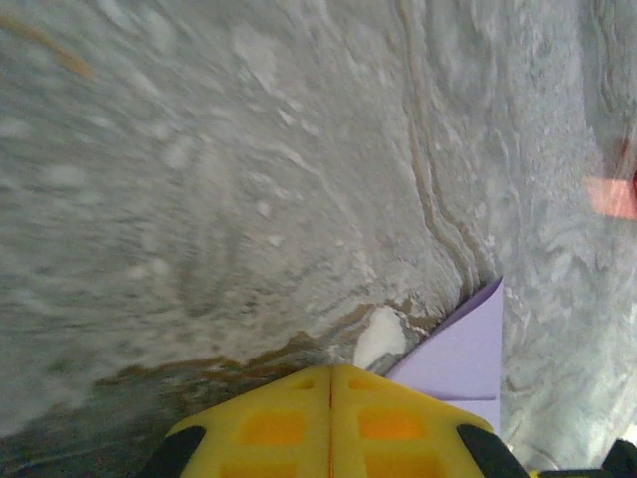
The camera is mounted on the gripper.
The surface at (239, 207) sits 7 centimetres from the camera.
The surface at (524, 143) appears at a camera distance of 13 centimetres.
From the viewpoint of this photo, the surface at (607, 132) is 19 centimetres away.
The surface at (260, 51) is at a depth of 7 centimetres.
The actual distance between the surface at (239, 207) and the surface at (466, 335) is close to 10 centimetres.
Between the surface at (466, 335) and the surface at (371, 161), the object deeper in the scene is the surface at (466, 335).
The z-distance from the camera to the surface at (434, 223) is 11 centimetres.
